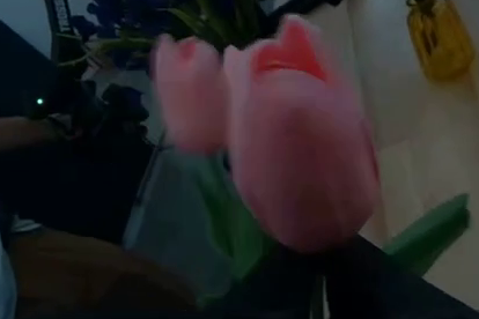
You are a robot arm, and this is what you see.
(1) Suppose you trimmed away the right half of the picture. Would most of the yellow vase remain?
Solution: no
(2) Suppose the right side of the image were blacked out. Would the yellow vase be hidden?
Solution: yes
